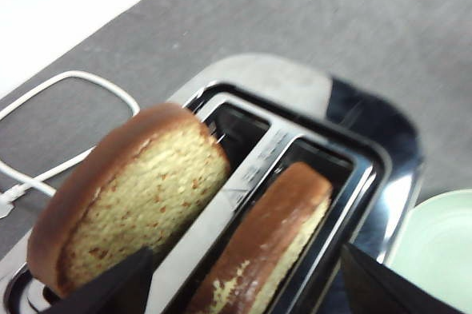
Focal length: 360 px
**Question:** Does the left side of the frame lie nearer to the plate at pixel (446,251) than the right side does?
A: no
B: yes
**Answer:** A

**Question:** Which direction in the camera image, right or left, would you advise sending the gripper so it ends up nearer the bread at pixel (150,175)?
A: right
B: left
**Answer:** B

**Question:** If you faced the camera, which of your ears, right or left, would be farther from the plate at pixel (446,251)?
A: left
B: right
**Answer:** B

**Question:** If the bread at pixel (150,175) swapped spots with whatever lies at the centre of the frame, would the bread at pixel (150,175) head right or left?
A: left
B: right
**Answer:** B

